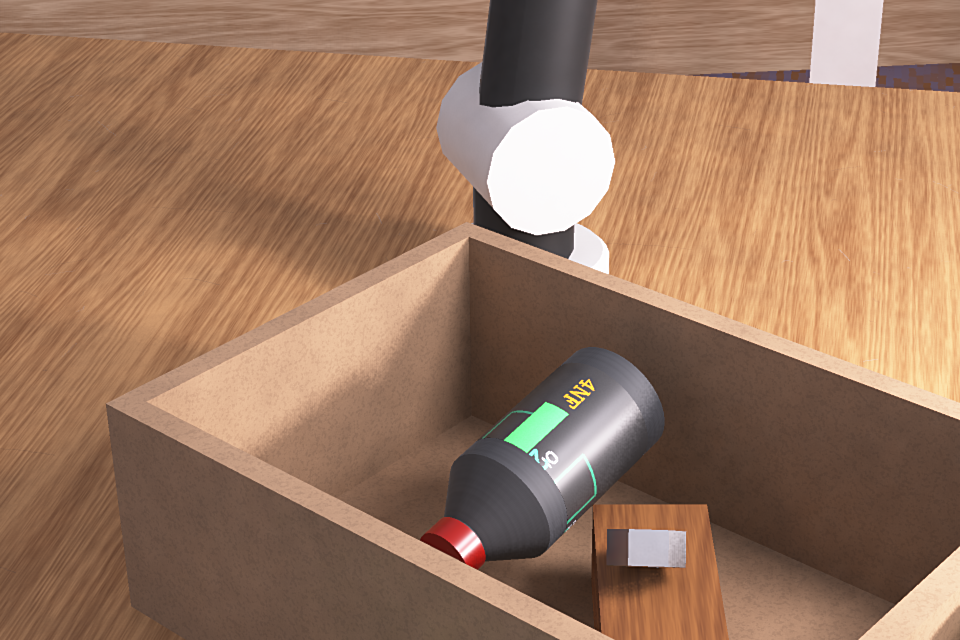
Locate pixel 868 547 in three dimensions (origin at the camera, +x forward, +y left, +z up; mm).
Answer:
(934, -194, -114)

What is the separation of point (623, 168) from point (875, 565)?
54.6cm

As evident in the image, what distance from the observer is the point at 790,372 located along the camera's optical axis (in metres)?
0.925

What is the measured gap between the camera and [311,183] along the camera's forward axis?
4.596ft

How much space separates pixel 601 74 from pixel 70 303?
0.553m

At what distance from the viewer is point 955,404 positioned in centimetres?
88.0

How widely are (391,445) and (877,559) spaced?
0.914 feet

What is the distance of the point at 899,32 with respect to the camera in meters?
3.589

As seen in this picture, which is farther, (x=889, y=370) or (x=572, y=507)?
(x=889, y=370)

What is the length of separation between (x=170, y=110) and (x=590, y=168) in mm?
500

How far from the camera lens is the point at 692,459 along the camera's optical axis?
993mm

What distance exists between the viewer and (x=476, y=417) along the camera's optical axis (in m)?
1.098

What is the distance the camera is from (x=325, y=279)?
126.3cm

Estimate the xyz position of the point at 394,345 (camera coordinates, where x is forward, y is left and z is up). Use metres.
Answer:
(1.023, 0.047, -0.014)

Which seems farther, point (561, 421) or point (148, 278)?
point (148, 278)

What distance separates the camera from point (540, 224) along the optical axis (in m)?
1.163

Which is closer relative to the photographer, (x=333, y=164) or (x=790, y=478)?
(x=790, y=478)
